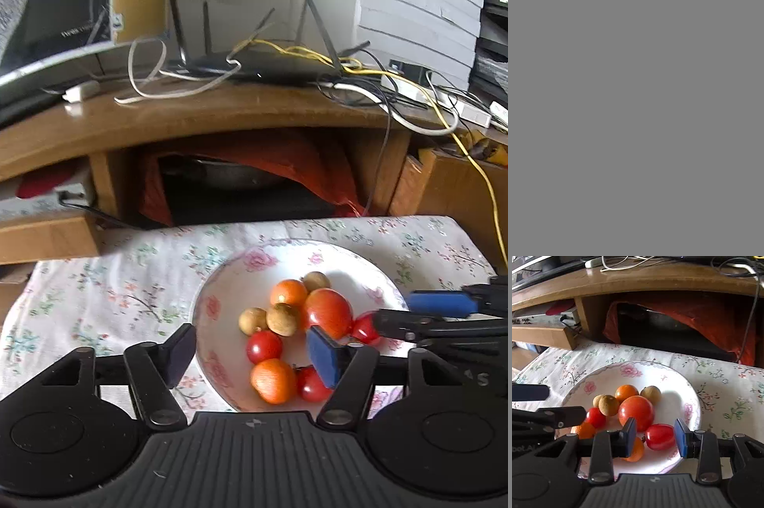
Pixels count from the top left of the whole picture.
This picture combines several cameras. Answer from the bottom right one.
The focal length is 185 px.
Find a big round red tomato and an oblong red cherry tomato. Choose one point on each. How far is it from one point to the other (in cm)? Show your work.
Big round red tomato: pixel (637, 411), depth ≈ 20.3 cm
Oblong red cherry tomato: pixel (660, 436), depth ≈ 19.0 cm
Difference across the image ≈ 3.6 cm
Depth difference = 20.3 - 19.0 = 1.3 cm
Distance = √(difference across the image² + depth difference²) = √(3.6² + 1.3²) = 3.8 cm
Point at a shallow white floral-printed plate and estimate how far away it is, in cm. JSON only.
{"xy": [685, 402], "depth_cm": 23.0}
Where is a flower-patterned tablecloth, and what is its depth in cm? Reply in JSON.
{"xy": [751, 400], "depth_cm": 23.8}
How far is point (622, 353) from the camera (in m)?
0.35
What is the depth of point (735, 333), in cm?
39.1
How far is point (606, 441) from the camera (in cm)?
8.3
